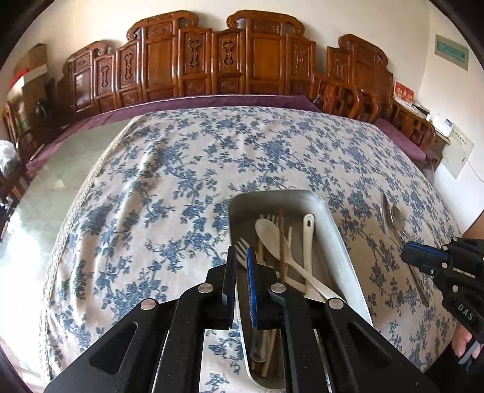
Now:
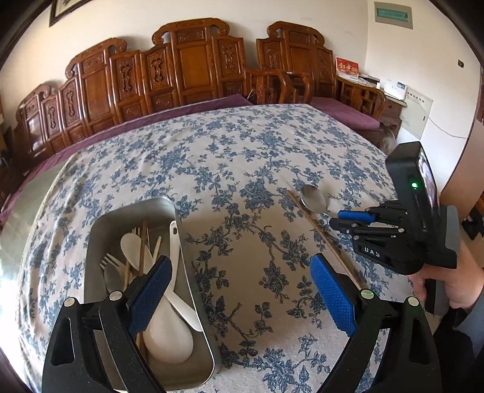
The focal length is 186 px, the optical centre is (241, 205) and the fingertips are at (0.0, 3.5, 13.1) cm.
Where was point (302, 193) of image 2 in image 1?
[391, 212]
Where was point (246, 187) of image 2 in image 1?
[351, 196]
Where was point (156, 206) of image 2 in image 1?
[297, 197]
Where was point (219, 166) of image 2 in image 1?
[324, 170]
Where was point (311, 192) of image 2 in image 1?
[396, 213]
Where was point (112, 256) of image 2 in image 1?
[244, 240]
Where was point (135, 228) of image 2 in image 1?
[266, 214]
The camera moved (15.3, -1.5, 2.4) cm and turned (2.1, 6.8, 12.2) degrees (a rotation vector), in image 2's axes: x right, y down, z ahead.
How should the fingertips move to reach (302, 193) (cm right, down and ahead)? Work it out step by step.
In image 1: (391, 212)
Lens distortion: too large to triangulate
Depth by eye ≈ 27.0 cm
Right of the camera ≈ 9.1 cm
Down from the camera ≈ -1.9 cm
From the fingertips = (right, down, depth) - fingertips = (9.1, -1.9, 27.0) - (0.0, 3.5, 13.1) = (9.1, -5.4, 13.9) cm
Between the fingers? no
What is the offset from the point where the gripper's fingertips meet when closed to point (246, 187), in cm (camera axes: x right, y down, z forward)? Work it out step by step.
In image 1: (351, 196)
Lens distortion: too large to triangulate
Depth by eye ≈ 30.4 cm
Right of the camera = (x - centre x) · depth / focal length = (246 - 241) · 30.4 / 186 = 0.8 cm
Down from the camera = (y - centre y) · depth / focal length = (187 - 205) · 30.4 / 186 = -2.9 cm
From the fingertips = (right, down, depth) - fingertips = (0.8, -2.9, 30.4) - (0.0, 3.5, 13.1) = (0.8, -6.4, 17.3) cm
Between the fingers? no
